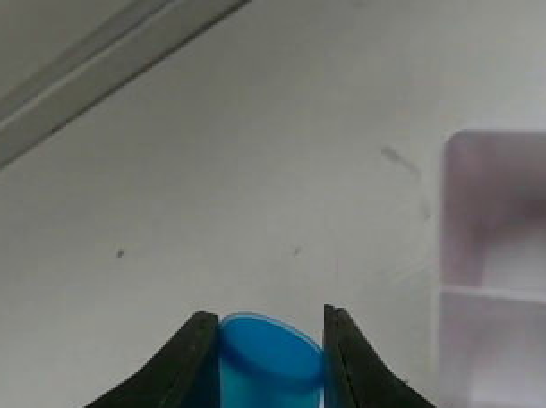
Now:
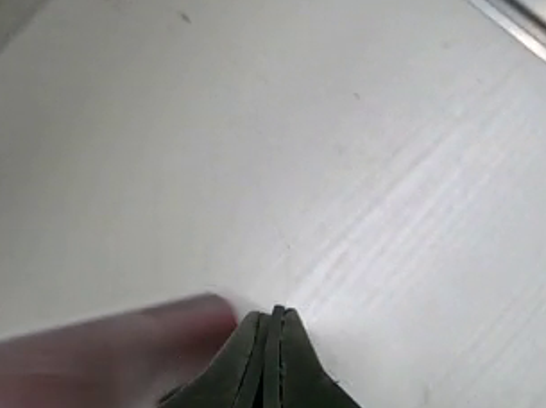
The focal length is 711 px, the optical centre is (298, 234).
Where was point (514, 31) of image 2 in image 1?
out of view
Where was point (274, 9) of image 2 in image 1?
out of view
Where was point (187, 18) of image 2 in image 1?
out of view
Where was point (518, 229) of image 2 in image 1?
out of view
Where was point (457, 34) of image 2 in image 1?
out of view
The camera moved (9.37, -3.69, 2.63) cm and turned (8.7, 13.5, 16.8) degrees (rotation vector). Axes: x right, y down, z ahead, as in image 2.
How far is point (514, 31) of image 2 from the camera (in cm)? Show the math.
Same point in image 1: out of view, so can't triangulate
Depth ≈ 33.9 cm
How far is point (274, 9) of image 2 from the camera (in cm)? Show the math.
Same point in image 1: out of view, so can't triangulate
Depth ≈ 34.1 cm
